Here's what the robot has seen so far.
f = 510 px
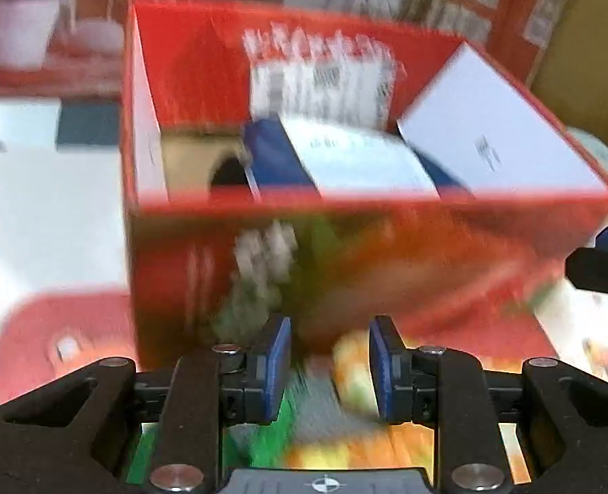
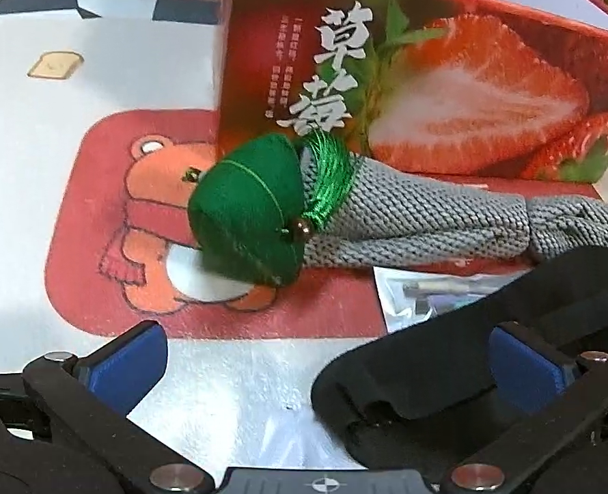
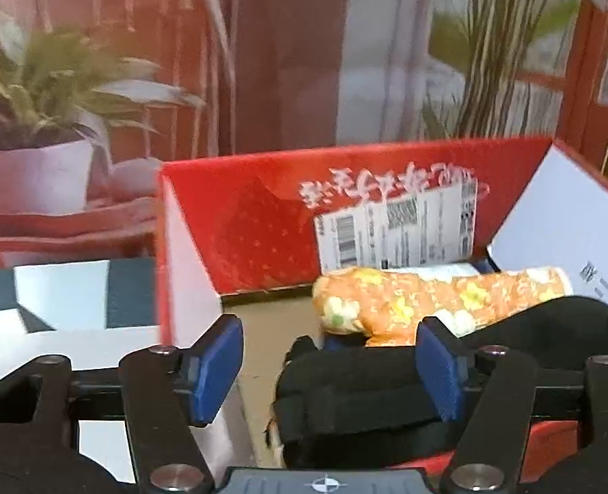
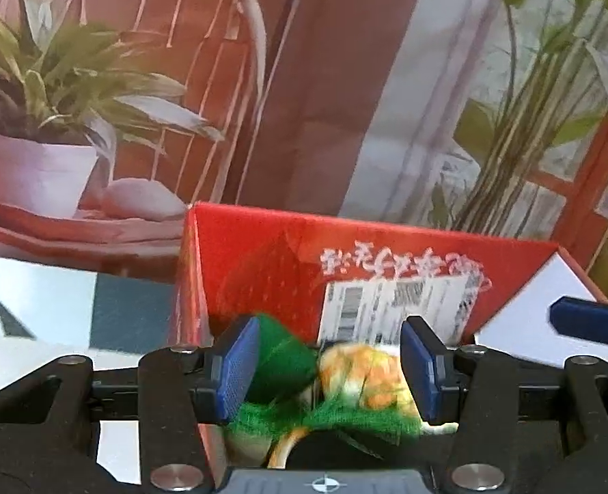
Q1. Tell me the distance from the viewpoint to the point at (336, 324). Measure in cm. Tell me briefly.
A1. 37.3 cm, roughly.

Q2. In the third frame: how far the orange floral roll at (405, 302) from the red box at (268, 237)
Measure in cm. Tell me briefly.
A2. 11.1 cm

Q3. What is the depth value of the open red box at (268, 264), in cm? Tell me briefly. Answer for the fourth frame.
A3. Approximately 33.2 cm.

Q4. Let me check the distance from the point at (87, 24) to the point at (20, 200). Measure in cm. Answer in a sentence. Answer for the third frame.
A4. The distance is about 21.1 cm.

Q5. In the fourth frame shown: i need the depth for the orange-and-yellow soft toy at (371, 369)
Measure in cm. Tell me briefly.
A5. About 30.0 cm.

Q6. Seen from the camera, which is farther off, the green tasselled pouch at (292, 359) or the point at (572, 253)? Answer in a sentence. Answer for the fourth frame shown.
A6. The point at (572, 253) is farther.

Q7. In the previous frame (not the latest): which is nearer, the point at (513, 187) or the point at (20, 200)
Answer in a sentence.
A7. That's the point at (513, 187).

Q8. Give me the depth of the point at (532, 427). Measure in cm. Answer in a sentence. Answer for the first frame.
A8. The depth is 8.1 cm.

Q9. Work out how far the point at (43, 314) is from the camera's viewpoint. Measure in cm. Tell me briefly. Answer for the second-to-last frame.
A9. 37.8 cm.

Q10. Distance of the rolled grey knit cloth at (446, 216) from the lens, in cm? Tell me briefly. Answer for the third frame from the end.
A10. Around 26.4 cm.

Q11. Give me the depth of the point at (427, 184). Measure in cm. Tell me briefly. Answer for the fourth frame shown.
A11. Depth: 54.6 cm.

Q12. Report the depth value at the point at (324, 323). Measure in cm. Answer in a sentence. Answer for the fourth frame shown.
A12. It's 37.0 cm away.

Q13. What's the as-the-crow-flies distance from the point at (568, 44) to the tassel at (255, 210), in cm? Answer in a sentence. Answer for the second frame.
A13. They're about 22.1 cm apart.

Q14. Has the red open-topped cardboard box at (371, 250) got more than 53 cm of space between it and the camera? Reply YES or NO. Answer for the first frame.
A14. NO

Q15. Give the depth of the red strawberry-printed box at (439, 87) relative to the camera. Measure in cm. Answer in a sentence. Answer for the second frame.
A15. I'd estimate 28.2 cm.

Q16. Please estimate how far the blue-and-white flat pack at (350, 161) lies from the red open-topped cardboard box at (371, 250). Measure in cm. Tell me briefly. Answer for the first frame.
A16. Around 12.2 cm, point to point.

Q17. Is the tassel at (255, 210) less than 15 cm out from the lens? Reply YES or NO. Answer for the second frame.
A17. NO

